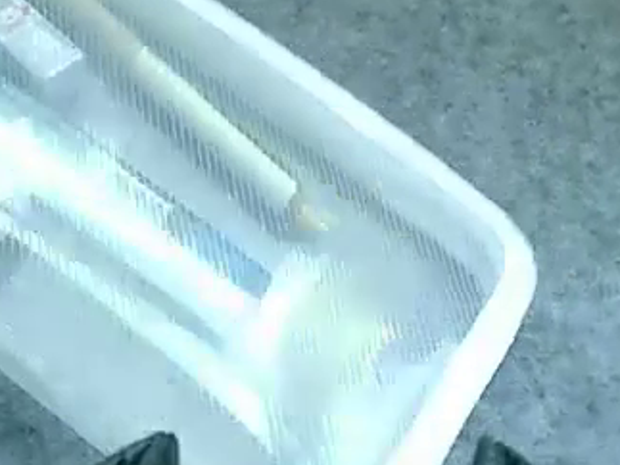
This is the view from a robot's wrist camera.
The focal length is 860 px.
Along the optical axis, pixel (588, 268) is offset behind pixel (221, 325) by 43 millimetres.
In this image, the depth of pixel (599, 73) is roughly 316 millimetres.
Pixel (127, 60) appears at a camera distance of 266 millimetres.
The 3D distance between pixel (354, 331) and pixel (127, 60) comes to 109 millimetres.
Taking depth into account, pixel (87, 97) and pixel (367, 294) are 101 millimetres apart.
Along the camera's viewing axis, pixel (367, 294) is 242 millimetres out.
